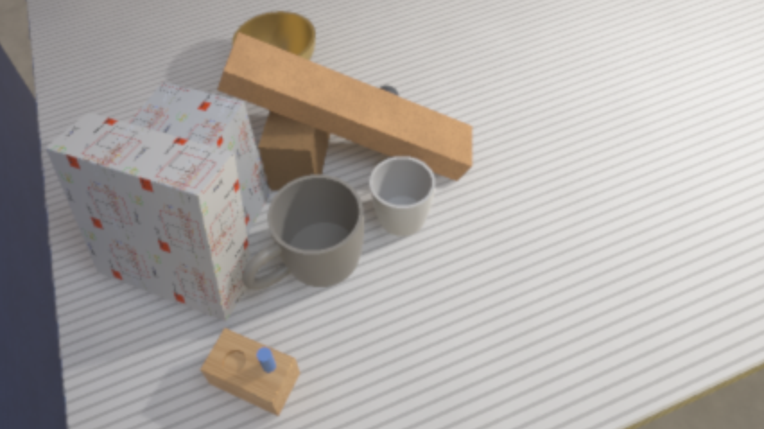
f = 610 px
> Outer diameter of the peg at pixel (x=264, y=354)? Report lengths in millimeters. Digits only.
10
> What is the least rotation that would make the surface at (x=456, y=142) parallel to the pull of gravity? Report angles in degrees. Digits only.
64
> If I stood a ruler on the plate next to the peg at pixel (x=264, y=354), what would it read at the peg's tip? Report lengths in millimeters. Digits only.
22
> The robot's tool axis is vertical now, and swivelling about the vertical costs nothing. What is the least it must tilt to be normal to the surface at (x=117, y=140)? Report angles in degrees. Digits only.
10
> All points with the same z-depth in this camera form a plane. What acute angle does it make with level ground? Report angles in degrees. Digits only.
35
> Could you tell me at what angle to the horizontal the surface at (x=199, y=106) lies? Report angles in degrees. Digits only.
0
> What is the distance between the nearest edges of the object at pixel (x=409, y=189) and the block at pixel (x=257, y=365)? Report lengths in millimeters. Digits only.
139
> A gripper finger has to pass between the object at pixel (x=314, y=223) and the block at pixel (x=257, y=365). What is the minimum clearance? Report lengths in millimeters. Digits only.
35
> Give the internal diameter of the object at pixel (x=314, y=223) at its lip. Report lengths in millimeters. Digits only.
70
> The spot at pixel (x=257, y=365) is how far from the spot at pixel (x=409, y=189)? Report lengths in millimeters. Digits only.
206
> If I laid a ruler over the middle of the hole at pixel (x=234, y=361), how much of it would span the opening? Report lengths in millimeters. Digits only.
18
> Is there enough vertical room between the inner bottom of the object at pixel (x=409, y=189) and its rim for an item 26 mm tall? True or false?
true
